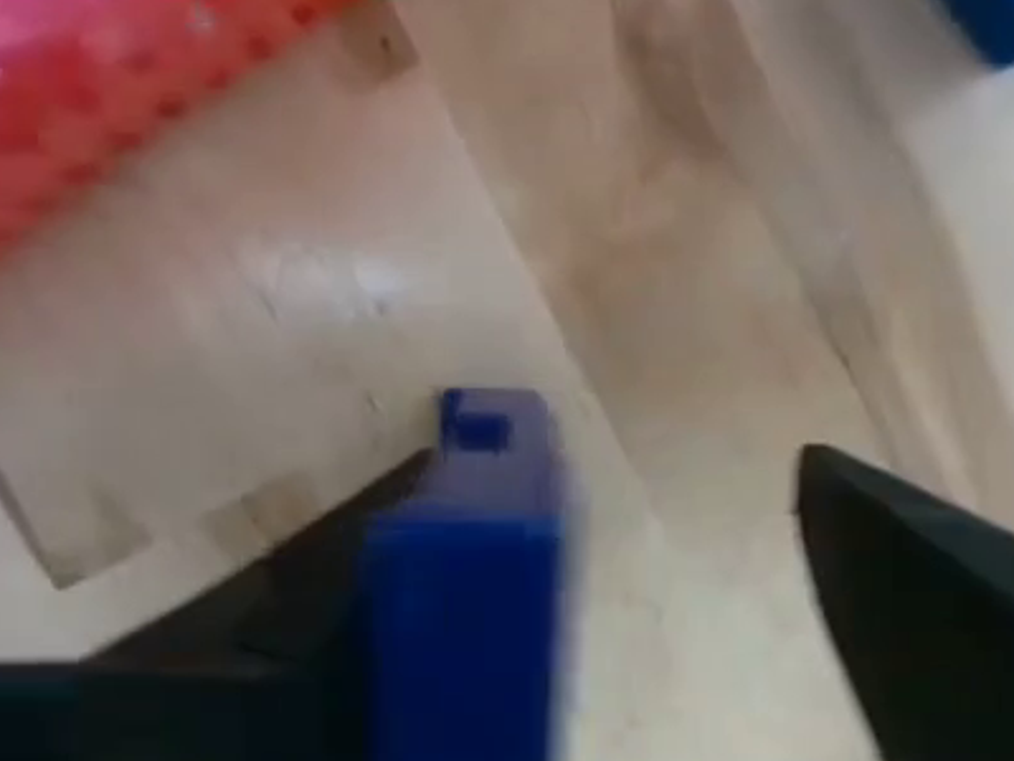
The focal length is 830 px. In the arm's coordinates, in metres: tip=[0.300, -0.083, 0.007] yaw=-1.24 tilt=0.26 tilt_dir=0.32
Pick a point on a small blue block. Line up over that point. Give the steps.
Small blue block: pixel (477, 572)
Where the gripper would land: (628, 456)
Error right in the image ≈ -0.017 m
Error up in the image ≈ 0.007 m (measured parallel to the ground, though from here the point appears below the landing spot)
Image right, in the arm's axes = (cos(yaw), sin(yaw)) = (cos(-1.24), sin(-1.24)) = (0.325, -0.946)
Image up, in the arm's axes = (-sin(yaw), cos(yaw)) = (0.946, 0.325)
Move = error right × image right + error up × image up = -0.017 × (0.325, -0.946) + 0.007 × (0.946, 0.325) = (0.001, 0.018) m
Target = tip + move = (0.300, -0.083) + (0.001, 0.018) = (0.301, -0.065) m
Length of the move = √(0.001² + 0.018²) = 0.018 m
Lined up to begin with (within 0.02 m)? 0.018 < 0.02, so yes
